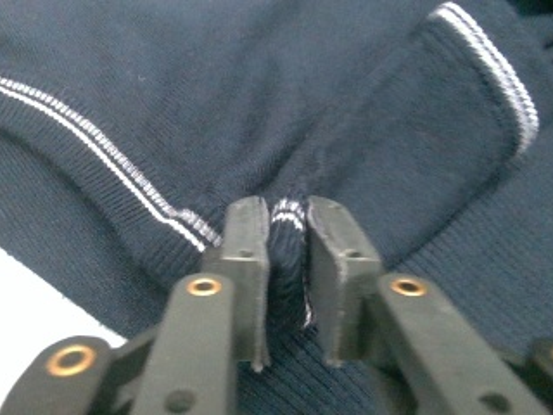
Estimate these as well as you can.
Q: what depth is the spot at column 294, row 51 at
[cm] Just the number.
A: 17.2
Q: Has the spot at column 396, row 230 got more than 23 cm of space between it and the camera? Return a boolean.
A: false
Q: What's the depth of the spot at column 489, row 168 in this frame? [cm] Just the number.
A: 14.2
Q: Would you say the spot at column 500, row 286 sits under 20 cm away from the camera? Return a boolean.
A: true
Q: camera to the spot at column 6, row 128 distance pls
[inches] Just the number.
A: 4.9
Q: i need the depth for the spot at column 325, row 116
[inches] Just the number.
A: 5.6
